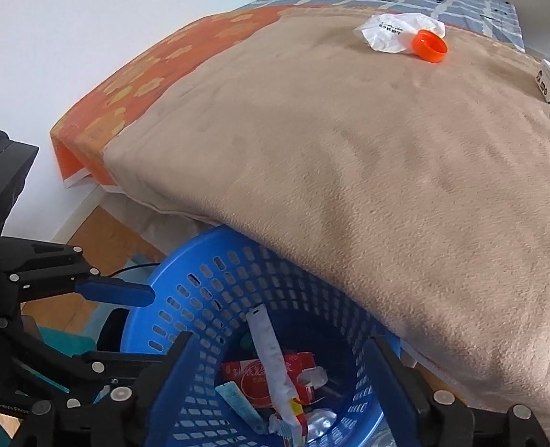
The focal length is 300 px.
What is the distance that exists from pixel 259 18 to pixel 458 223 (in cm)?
70.3

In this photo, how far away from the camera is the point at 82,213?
2.687 ft

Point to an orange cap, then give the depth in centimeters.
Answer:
(430,46), 30.5 centimeters

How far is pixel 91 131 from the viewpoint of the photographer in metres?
0.464

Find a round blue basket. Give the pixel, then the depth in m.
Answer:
(162,280), 0.289 m

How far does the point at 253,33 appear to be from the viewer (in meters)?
0.492

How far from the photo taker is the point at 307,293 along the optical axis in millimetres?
382

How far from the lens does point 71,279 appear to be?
0.531ft

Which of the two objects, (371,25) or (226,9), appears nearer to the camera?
(371,25)

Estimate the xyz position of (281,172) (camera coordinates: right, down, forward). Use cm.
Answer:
(0.5, -4.2, 24.2)

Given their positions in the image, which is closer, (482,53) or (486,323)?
(486,323)

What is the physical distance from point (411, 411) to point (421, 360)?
0.149 metres

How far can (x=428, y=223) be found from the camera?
0.186 meters

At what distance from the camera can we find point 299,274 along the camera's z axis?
348 millimetres

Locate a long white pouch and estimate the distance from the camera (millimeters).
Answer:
[269,356], 358 millimeters

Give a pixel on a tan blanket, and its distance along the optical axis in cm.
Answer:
(372, 164), 22.3 cm

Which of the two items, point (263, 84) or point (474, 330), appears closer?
point (474, 330)

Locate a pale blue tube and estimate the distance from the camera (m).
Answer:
[238,404], 0.365 m

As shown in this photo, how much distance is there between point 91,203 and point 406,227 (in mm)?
951

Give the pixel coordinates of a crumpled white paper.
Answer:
[396,33]

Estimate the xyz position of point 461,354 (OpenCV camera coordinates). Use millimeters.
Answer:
(118, 78, 144)

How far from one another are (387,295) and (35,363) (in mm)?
206

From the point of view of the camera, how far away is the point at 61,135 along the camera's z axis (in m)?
0.569
